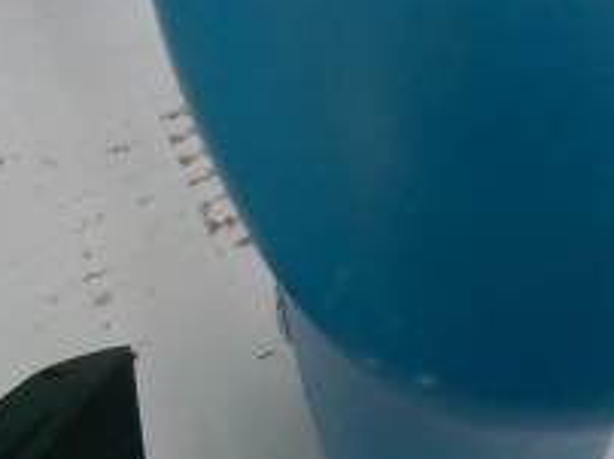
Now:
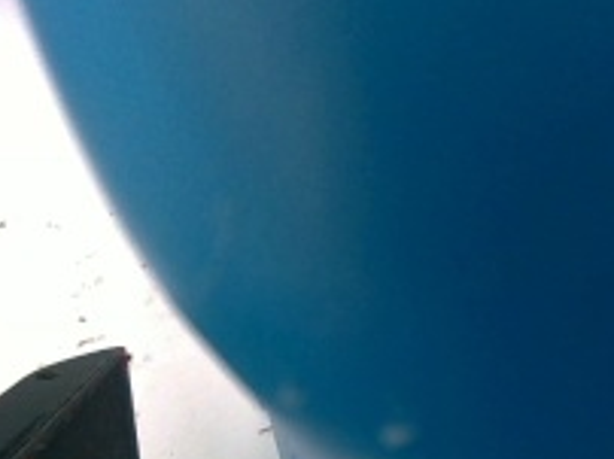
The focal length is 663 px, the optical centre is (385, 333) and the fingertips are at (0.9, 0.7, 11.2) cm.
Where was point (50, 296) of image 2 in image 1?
[52, 232]
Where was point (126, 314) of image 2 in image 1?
[128, 250]
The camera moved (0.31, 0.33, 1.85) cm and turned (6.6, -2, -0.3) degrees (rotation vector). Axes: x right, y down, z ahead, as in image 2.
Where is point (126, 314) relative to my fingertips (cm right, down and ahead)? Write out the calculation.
In image 1: (128, 250)
Lens distortion: small
With the camera's turn undone = (128, 250) rotated by (-6.6, 2, 0.3) degrees = (156, 326)
Parallax in x = 156 − 126 = 30 px
Pixels from centre = 156 − 385 = -229 px
Depth = (focal length × move right − pixels from centre × move ahead) / parallax = (663 × 0.31 − (-229) × 1.85) / 30 = (205.53 − (-423.65)) / 30 = 629.18 / 30 = 21.0 cm
Right of the camera = (x − centre x) × depth / focal length = (126 − 385) × 21.0 / 663 = -8.2 cm
Down from the camera = (y − centre y) × depth / focal length = (314 − 333) × 21.0 / 663 = -0.6 cm
From the fingertips = (right, down, depth) − fingertips = (-8.2, -0.6, 21.0) − (0.9, 0.7, 11.2) = (-9.1, -1.3, 9.8) cm
Between the fingers? no
